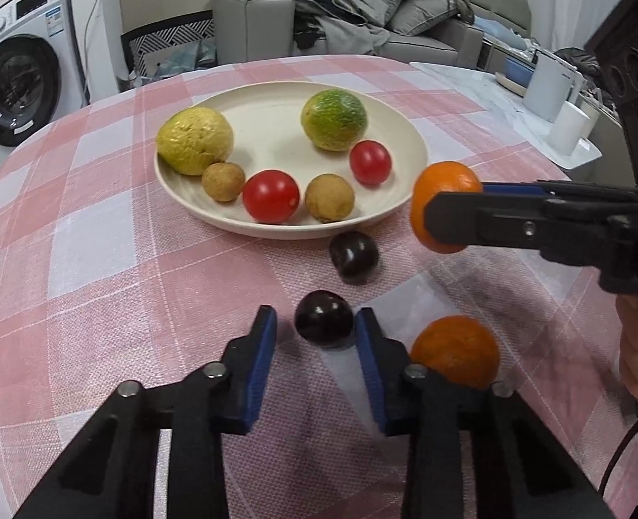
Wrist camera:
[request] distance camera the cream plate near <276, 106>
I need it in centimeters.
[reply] 24.8cm
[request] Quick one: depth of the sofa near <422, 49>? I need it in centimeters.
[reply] 106.4cm
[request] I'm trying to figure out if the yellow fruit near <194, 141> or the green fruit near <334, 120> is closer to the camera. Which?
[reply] the yellow fruit
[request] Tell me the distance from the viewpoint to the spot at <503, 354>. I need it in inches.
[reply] 5.1in
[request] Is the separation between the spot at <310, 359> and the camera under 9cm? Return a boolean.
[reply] false
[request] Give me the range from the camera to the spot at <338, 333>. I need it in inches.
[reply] 4.7in
